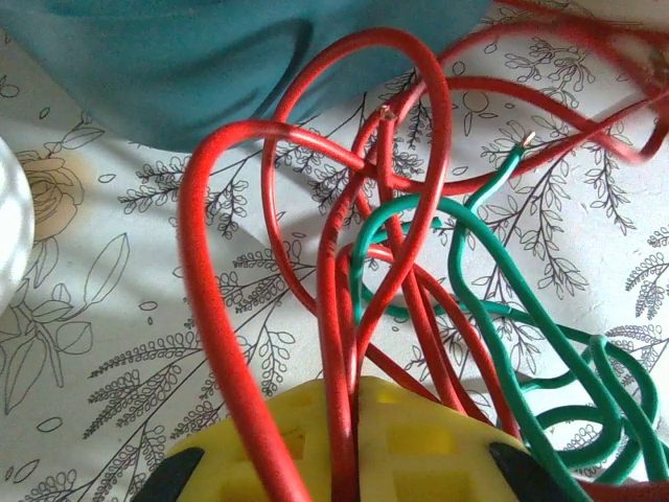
In the picture, do the jaws of the gripper sit to the left or to the right of the tray located at (8, 230)?
right
Which way do you shift the gripper sideways to narrow the gap between it and the bin located at (261, 52)?
left
Which way in the image, up or down, should the robot move the bin located at (261, 52) to put it at the tray located at (8, 230)?
down
